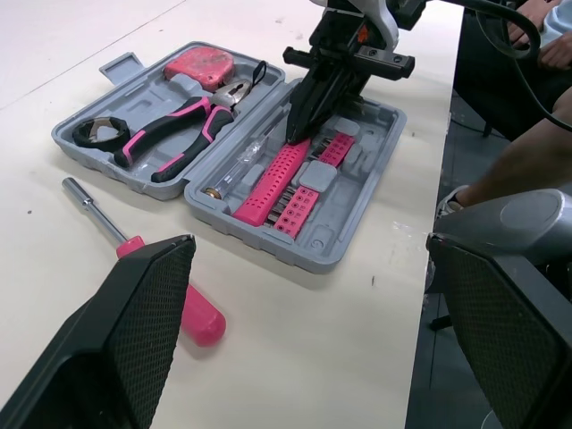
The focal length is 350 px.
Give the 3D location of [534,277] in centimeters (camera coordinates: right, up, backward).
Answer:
(5.0, -1.3, -6.8)

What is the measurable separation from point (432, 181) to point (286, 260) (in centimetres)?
15.1

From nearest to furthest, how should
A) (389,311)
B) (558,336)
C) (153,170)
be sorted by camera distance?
(558,336)
(389,311)
(153,170)

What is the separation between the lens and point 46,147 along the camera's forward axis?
0.295 metres

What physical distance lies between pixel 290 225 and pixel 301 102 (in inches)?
4.08

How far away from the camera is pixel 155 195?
0.253m

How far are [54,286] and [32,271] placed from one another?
21mm

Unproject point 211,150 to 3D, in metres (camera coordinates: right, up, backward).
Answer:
(-0.056, 0.049, -0.275)

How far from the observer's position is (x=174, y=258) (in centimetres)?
8.8

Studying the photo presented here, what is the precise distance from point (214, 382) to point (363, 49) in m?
0.242

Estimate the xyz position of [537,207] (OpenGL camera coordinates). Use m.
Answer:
(0.262, 0.006, -0.356)

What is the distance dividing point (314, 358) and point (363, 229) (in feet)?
0.331

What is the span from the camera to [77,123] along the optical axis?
0.944 ft

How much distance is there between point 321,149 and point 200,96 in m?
0.120

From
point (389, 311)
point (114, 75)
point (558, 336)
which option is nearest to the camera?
point (558, 336)

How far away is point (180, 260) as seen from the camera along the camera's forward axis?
9.3cm

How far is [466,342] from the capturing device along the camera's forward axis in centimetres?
8.2

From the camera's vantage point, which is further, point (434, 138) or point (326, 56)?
point (434, 138)

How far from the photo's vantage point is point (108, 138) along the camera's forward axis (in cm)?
28.3

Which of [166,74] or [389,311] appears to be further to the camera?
[166,74]

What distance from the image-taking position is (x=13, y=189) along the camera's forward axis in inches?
10.37

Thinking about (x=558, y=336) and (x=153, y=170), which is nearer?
(x=558, y=336)

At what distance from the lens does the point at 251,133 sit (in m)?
0.293
